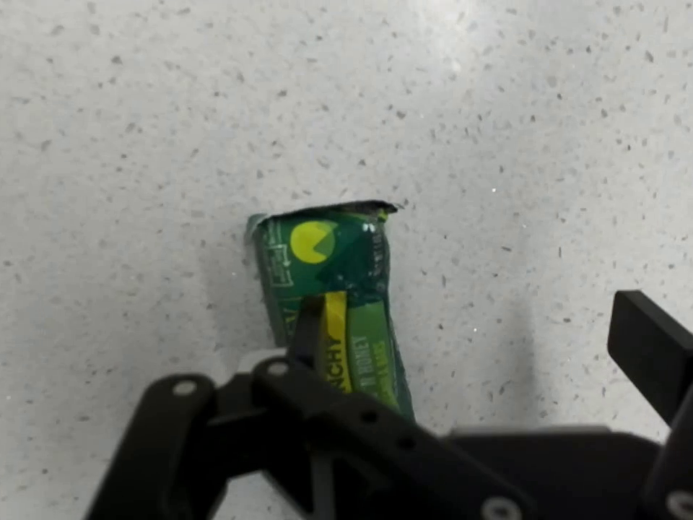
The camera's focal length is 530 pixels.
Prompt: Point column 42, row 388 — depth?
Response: 0.200 meters.

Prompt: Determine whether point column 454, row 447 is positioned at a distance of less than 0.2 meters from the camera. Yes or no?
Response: Yes.

